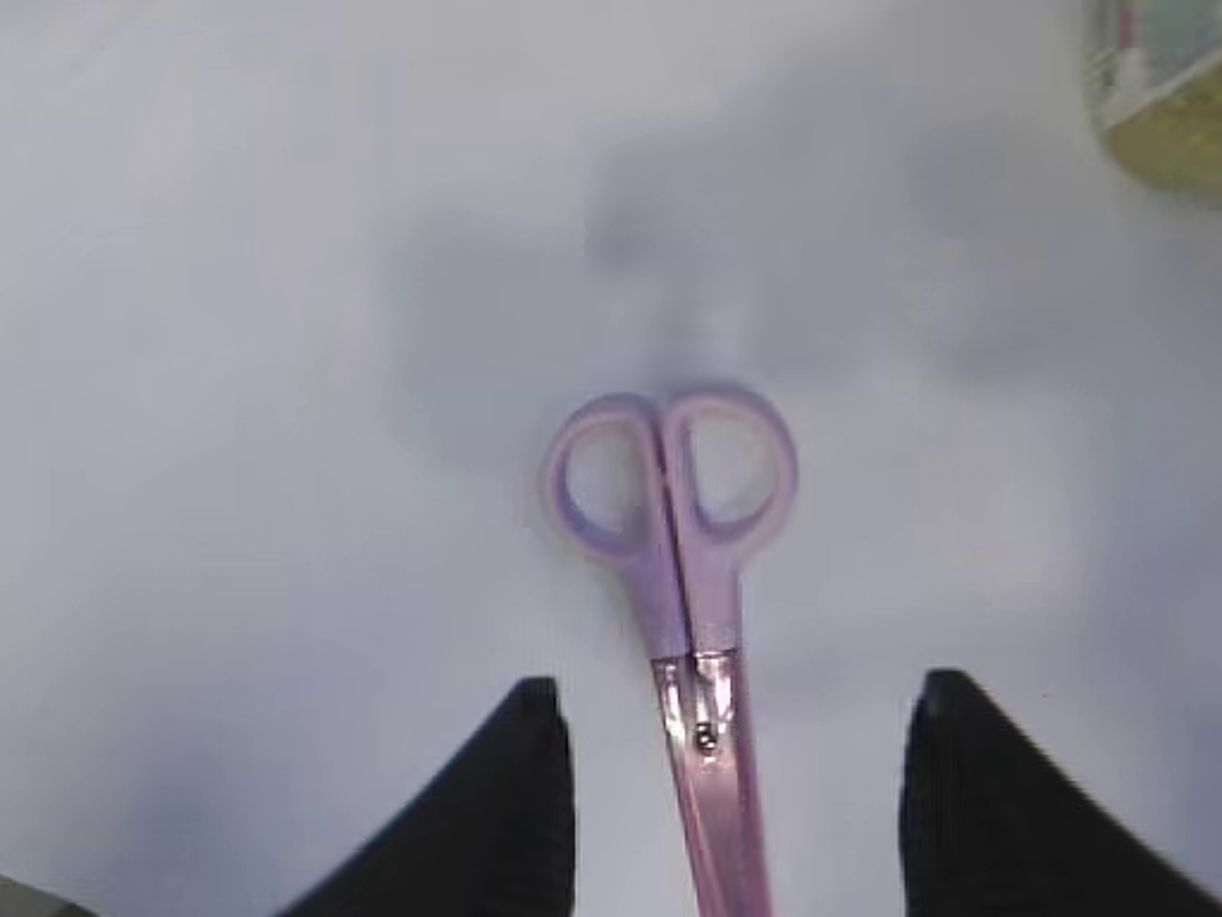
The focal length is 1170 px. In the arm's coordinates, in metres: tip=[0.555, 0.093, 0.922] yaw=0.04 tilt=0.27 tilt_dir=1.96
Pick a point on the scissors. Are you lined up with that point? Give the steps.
Scissors: pixel (683, 602)
Spot straight below the gripper: (779, 479)
Offset right in the picture ≈ -0.021 m
Offset up in the picture ≈ -0.027 m
Picture right, in the arm's axes = (cos(yaw), sin(yaw)) = (cos(0.04), sin(0.04)) = (0.999, 0.040)
Picture up, in the arm's axes = (-sin(yaw), cos(yaw)) = (-0.040, 0.999)
Move = offset right × picture right + offset up × picture up = -0.021 × (0.999, 0.040) + (-0.027) × (-0.040, 0.999) = (-0.020, -0.028) m
Goal = tip + move = (0.555, 0.093) + (-0.020, -0.028) = (0.535, 0.065) m
Length of the move = √((-0.020)² + (-0.028)²) = 0.034 m
Lined up (within 0.02 m)? 0.034 ≥ 0.02, so no
